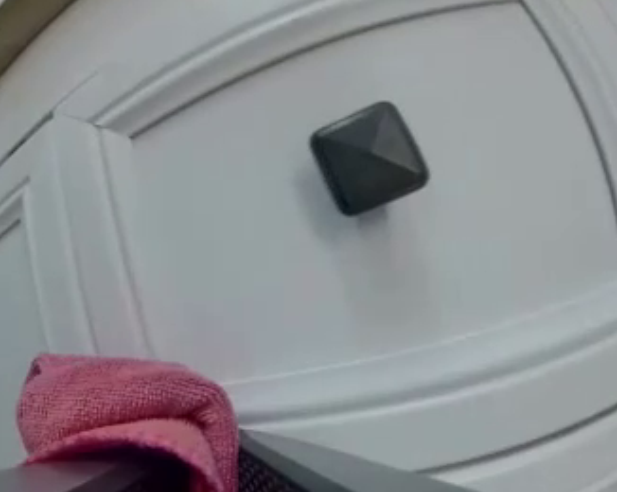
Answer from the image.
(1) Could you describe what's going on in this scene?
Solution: The camera is looking closely at a white cabinet front with a raised frame and a dark, pyramid-shaped knob. A folded pink cloth is at the gripper's jaws in the lower left. The view is tilted and looks a little curved.
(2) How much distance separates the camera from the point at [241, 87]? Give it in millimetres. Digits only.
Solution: 114
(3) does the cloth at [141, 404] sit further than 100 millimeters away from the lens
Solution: No
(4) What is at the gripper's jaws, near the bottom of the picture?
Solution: A pink cloth is at the gripper's jaws.
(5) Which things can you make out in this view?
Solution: Knob, white cabinet front, pink cloth, gripper jaws
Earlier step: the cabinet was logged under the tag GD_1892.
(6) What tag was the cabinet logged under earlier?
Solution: The cabinet was logged under the tag GD_1892.
